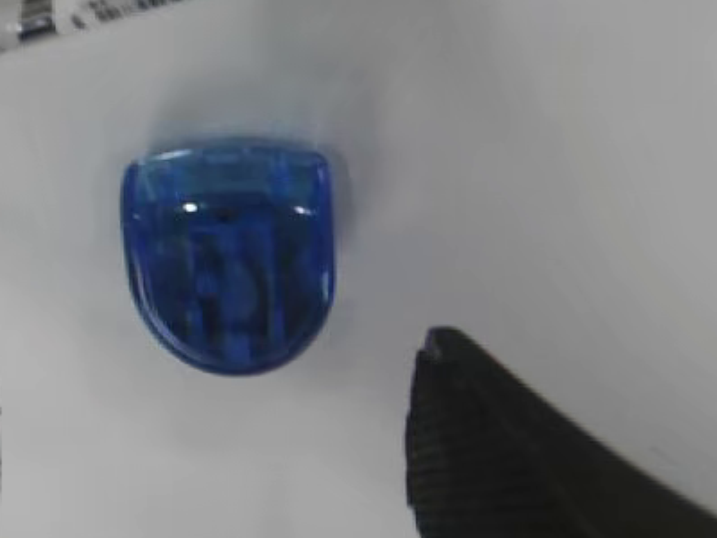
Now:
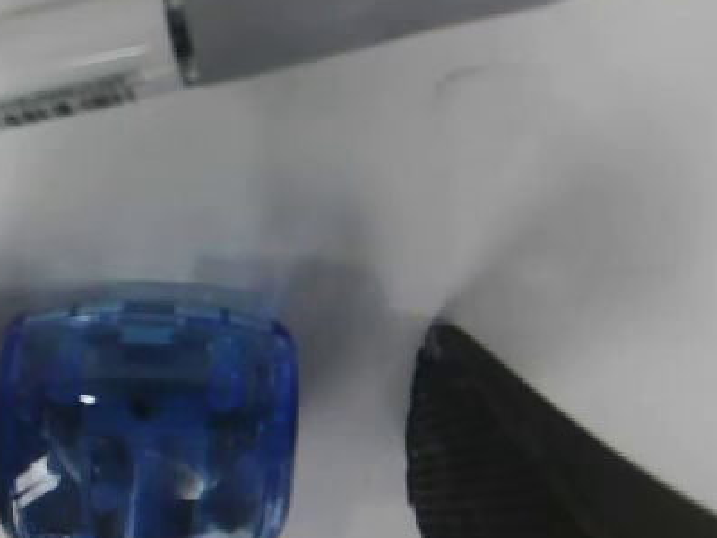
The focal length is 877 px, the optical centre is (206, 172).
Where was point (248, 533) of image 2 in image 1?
[310, 305]
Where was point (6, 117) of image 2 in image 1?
[137, 1]
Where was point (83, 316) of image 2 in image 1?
[180, 151]
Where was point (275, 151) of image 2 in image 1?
[320, 28]
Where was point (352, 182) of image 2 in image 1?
[376, 49]
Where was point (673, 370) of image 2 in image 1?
[633, 191]
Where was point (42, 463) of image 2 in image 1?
[160, 259]
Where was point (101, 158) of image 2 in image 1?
[198, 39]
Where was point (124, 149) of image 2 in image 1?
[214, 32]
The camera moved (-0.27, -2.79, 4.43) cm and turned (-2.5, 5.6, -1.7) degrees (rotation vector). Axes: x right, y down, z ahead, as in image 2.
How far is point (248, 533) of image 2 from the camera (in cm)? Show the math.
In image 1: (310, 305)
Lens distortion: small
Without the rotation = (310, 305) rotated by (2.5, -5.6, 1.7) degrees = (220, 267)
Parallax in y = 267 - 533 = -266 px
Pixels from centre = 267 - 172 = 95 px
Depth = (focal length × move down - pixels from centre × move ahead) / parallax = (877 × (-2.79) - 95 × 4.43) / (-266) = (-2446.83 - 420.85) / (-266) = -2867.68 / (-266) = 10.8 cm
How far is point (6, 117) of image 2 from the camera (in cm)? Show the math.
In image 1: (137, 1)
Lens distortion: small
Without the rotation = (137, 1) rotated by (2.5, -5.6, 1.7) degrees = (55, -45)
Parallax in y = -45 - 117 = -162 px
Pixels from centre = -45 - 172 = -217 px
Depth = (focal length × move down - pixels from centre × move ahead) / parallax = (877 × (-2.79) - (-217) × 4.43) / (-162) = (-2446.83 - (-961.31)) / (-162) = -1485.52 / (-162) = 9.2 cm
